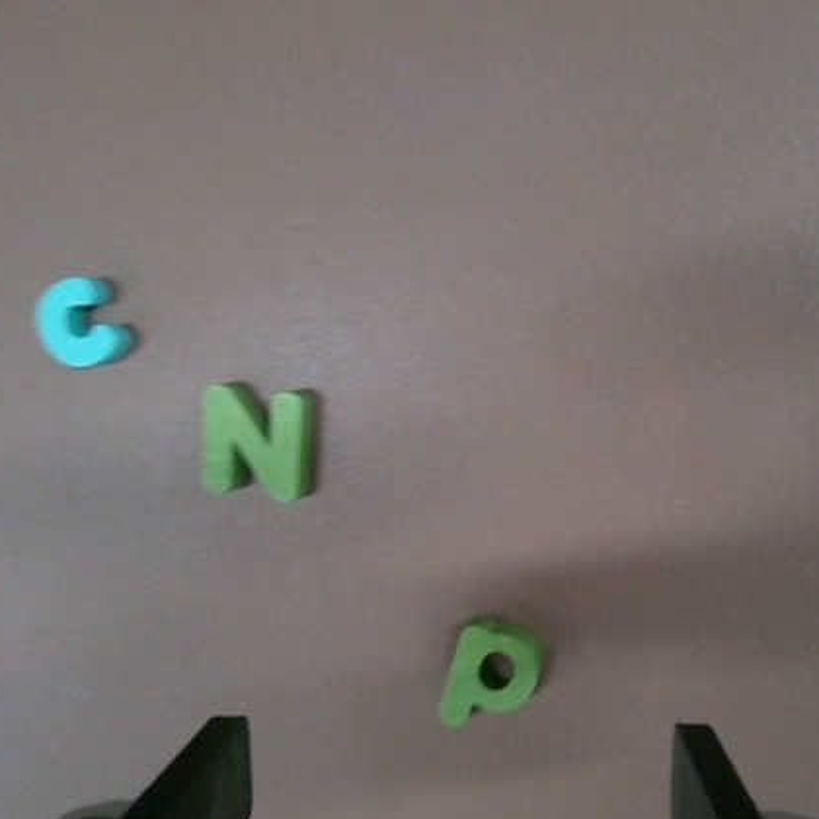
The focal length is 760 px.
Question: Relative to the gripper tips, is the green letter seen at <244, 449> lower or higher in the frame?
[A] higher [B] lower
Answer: A

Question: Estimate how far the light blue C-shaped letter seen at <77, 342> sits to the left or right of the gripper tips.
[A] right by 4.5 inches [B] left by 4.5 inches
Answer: B

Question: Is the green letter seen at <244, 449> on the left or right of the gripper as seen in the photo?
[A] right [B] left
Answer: B

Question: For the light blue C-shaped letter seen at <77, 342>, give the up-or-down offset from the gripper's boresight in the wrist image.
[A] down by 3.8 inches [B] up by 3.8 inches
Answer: B

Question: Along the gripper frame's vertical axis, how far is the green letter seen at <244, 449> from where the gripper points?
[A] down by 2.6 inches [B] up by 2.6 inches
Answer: B

